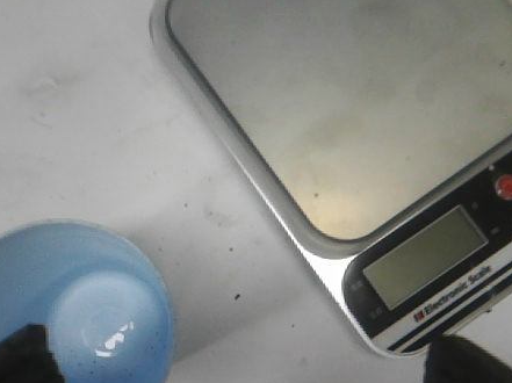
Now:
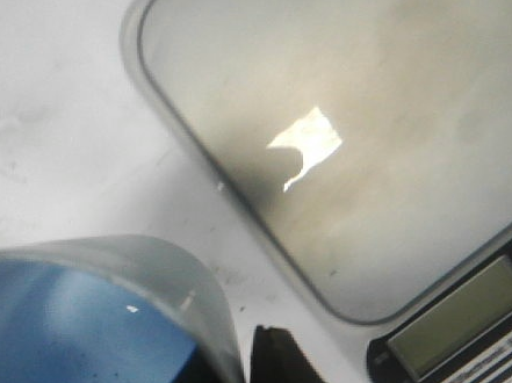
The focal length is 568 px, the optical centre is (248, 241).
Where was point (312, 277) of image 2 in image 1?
[298, 197]
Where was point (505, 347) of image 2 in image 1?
[467, 284]
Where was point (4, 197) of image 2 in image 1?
[30, 134]
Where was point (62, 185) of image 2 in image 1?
[83, 128]
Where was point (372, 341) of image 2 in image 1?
[349, 267]
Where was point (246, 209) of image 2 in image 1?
[246, 135]
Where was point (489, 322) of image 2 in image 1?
[449, 261]
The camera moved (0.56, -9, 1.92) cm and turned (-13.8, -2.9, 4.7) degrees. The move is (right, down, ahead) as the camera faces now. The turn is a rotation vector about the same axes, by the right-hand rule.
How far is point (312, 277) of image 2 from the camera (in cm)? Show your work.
Same point in image 1: (298, 197)
Lens distortion: small
Corrected for the turn = (298, 197) rotated by (13.8, 2.9, -4.7) degrees = (321, 48)
Disparity in y = 48 - 277 = -229 px
Pixels from centre = 48 - 241 = -193 px
Depth = (focal length × move down - pixels from centre × move ahead) / disparity = (568 × (-9) - (-193) × 1.92) / (-229) = (-5112 - (-370.56)) / (-229) = -4741.44 / (-229) = 20.7 cm
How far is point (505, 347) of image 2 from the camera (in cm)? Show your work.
Same point in image 1: (467, 284)
Lens distortion: small
Corrected for the turn = (467, 284) rotated by (13.8, 2.9, -4.7) degrees = (502, 126)
Disparity in y = 126 - 347 = -221 px
Pixels from centre = 126 - 241 = -115 px
Depth = (focal length × move down - pixels from centre × move ahead) / disparity = (568 × (-9) - (-115) × 1.92) / (-221) = (-5112 - (-220.8)) / (-221) = -4891.2 / (-221) = 22.1 cm
